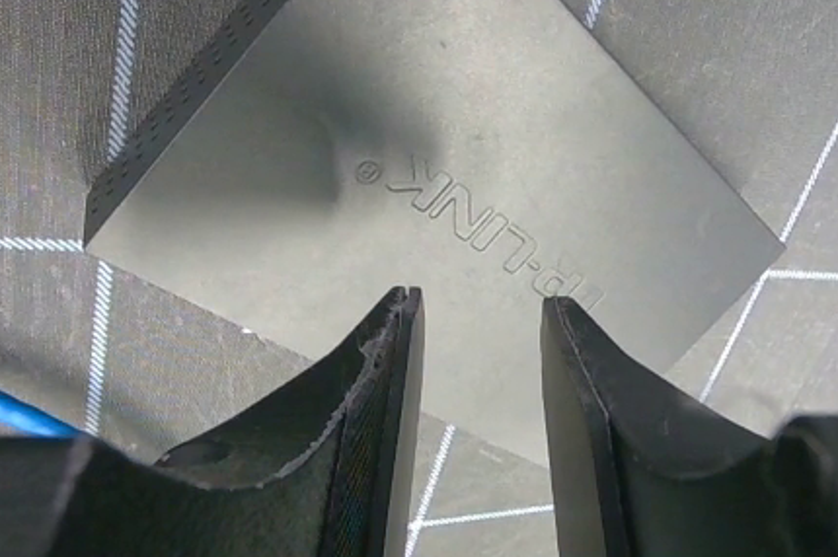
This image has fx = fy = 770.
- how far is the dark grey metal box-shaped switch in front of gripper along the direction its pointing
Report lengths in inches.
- 1.4 inches forward.
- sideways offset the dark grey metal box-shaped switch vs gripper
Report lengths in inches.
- Just about 0.6 inches left.
